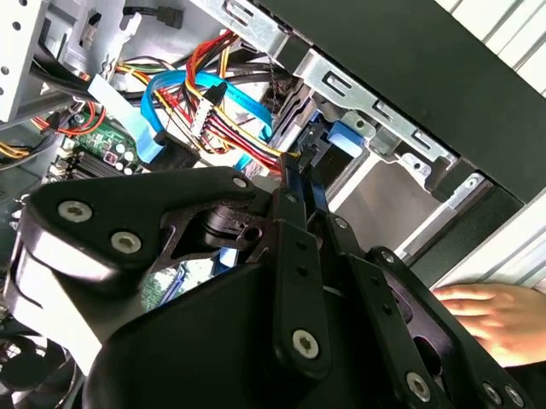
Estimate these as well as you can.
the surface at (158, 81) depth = 148 millimetres
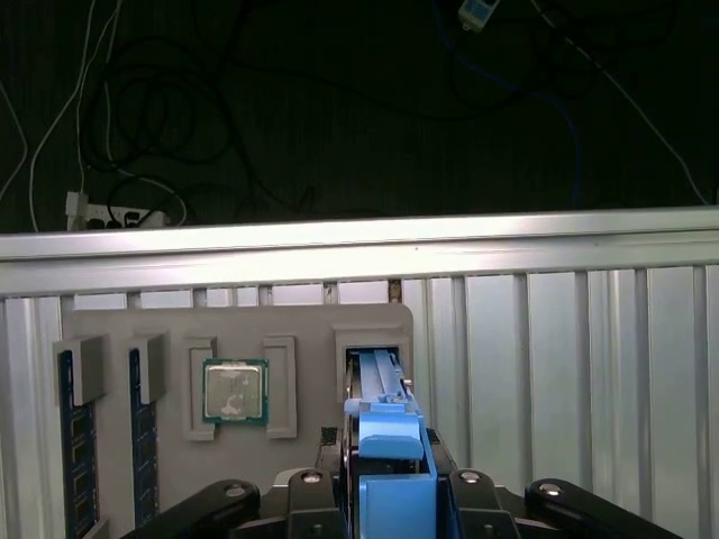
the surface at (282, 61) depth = 1074 millimetres
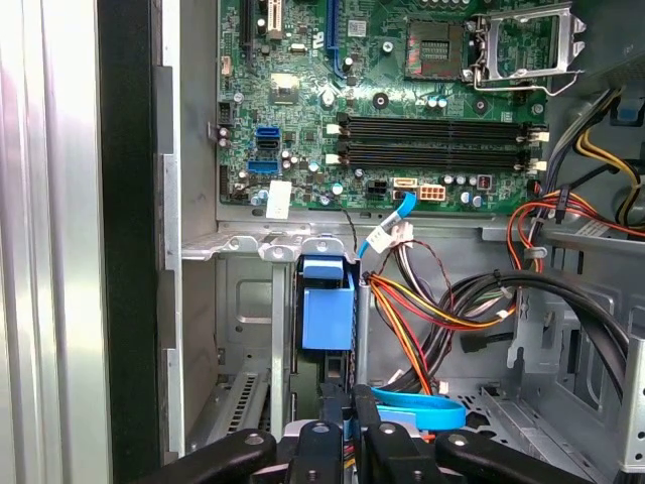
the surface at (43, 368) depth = 332 millimetres
